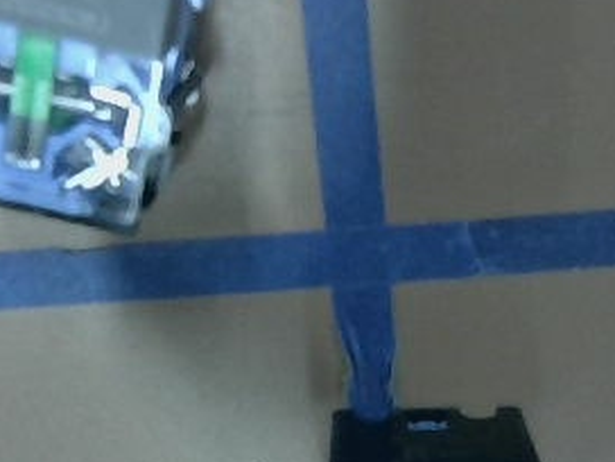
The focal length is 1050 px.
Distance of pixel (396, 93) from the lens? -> 16.5 centimetres
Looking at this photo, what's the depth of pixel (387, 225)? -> 17.2 centimetres
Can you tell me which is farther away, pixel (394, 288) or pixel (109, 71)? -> pixel (394, 288)
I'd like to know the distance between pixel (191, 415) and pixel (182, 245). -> 3.1 centimetres
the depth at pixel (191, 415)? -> 18.4 centimetres
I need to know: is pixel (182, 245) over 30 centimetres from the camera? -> no
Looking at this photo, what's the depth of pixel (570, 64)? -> 16.2 centimetres
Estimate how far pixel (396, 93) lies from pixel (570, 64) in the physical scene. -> 2.8 centimetres
